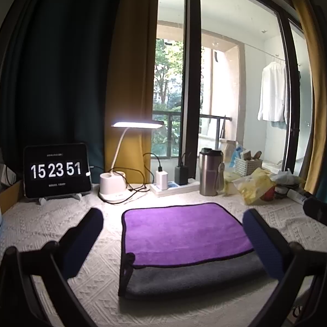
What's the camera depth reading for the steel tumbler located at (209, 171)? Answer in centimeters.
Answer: 56.0 cm
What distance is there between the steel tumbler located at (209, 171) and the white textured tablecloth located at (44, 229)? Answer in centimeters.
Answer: 53.3 cm
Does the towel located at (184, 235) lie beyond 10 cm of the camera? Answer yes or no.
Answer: Yes
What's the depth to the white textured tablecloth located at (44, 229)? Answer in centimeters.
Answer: 31.1 cm
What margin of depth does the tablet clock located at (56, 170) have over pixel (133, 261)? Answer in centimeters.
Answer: 22.1 cm
